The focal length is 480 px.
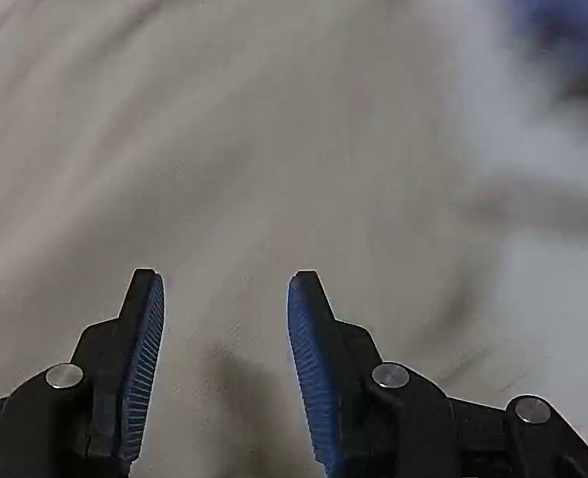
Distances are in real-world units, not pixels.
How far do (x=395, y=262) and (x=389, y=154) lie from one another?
1.70 inches

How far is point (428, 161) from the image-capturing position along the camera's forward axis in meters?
0.18

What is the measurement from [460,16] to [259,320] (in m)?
0.16

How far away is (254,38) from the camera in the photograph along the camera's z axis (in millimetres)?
216

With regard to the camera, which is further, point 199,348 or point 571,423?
point 199,348

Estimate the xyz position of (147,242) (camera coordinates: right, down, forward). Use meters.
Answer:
(-0.059, 0.002, 0.191)

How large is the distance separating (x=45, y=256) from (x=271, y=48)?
0.467 ft

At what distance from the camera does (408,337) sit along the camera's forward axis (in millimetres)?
160

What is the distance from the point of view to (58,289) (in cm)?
19.0

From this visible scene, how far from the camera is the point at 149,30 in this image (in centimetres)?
23.2

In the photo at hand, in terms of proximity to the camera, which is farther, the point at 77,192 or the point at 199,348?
the point at 77,192

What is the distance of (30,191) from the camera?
8.30 inches

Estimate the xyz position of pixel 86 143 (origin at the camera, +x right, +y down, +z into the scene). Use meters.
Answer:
(-0.099, -0.044, 0.214)

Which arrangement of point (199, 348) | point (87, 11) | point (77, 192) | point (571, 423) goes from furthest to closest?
point (87, 11)
point (77, 192)
point (199, 348)
point (571, 423)

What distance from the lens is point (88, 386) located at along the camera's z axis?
74 millimetres

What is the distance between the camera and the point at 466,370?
0.501 feet

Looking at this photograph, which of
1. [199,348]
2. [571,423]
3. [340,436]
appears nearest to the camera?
[340,436]

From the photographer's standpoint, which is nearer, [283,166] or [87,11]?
[283,166]

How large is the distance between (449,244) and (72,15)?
0.816 feet

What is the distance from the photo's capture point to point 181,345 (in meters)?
0.17

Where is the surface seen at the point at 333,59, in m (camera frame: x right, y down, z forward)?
(0.019, -0.079, 0.204)

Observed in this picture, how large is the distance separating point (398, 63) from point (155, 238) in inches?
5.00

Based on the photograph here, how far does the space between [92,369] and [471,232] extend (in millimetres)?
136
